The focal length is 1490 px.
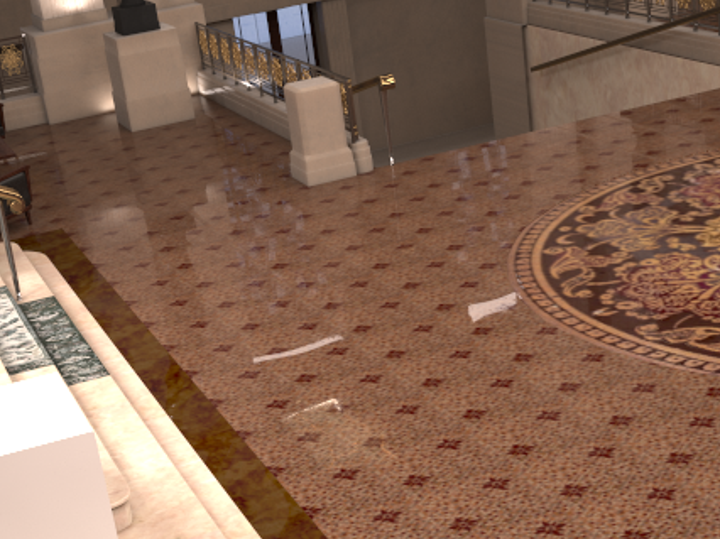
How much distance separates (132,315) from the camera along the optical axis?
10158 mm

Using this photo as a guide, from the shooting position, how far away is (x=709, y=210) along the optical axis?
421 inches

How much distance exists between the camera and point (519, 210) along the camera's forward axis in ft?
37.0

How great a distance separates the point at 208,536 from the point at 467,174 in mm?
6373

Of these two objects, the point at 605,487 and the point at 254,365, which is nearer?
the point at 605,487

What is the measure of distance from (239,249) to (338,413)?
11.2ft

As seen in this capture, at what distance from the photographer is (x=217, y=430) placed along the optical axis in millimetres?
8095

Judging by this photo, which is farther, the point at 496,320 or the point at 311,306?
the point at 311,306

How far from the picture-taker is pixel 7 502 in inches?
242

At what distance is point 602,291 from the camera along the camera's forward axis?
9401 millimetres

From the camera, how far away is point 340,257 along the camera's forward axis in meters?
10.8

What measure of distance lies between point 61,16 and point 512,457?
11121mm

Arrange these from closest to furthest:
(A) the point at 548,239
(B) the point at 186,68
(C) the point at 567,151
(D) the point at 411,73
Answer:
(A) the point at 548,239 < (C) the point at 567,151 < (B) the point at 186,68 < (D) the point at 411,73

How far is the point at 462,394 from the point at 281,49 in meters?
17.7

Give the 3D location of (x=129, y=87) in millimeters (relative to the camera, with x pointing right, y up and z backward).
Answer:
(-2411, 1885, -15784)

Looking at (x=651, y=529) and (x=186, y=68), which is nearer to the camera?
(x=651, y=529)

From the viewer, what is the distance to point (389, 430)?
7.80 metres

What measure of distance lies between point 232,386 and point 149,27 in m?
7.98

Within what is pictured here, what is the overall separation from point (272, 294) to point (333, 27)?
15375 millimetres

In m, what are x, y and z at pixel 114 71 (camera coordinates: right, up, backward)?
(-2.61, 2.08, -16.08)

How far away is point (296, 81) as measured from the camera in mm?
12901

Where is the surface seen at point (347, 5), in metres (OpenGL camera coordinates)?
(-0.22, 4.37, -25.58)

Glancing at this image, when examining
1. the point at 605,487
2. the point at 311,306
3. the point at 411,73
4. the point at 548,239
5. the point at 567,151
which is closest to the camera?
the point at 605,487
